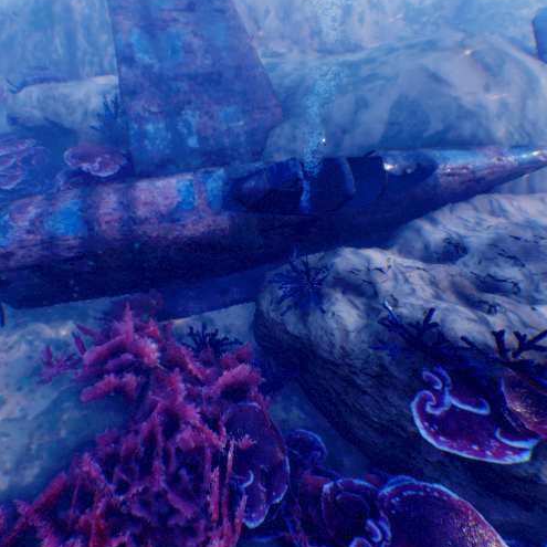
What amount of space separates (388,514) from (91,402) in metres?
3.14

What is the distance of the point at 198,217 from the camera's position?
402 cm

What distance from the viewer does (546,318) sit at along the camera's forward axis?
3.15 metres

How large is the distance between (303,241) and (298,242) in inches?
2.3

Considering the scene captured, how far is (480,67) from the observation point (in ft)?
16.8

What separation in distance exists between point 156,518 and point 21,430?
178 centimetres

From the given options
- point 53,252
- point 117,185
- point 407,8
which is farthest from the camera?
point 407,8

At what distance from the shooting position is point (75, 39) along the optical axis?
7885 mm

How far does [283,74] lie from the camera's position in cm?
666

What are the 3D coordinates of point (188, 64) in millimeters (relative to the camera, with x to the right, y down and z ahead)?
(-1442, -3533, 5680)

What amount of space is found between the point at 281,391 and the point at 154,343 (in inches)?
65.0

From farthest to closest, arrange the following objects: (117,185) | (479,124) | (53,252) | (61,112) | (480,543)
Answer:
(61,112) > (479,124) > (117,185) > (53,252) > (480,543)

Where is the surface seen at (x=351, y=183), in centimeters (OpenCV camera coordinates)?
(93, -108, 426)

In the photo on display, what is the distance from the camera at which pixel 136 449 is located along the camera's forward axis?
3258 mm

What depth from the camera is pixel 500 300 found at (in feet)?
11.4

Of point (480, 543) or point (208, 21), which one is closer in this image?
point (480, 543)

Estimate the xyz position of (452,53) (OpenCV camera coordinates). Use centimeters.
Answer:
(260, -323, 521)

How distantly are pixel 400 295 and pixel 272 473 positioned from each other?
2126 millimetres

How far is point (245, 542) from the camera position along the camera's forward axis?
329 cm

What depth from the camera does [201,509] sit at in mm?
2987

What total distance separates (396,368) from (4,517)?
3.63m

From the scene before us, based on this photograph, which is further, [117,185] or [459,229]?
[459,229]

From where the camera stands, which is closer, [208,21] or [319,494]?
[319,494]
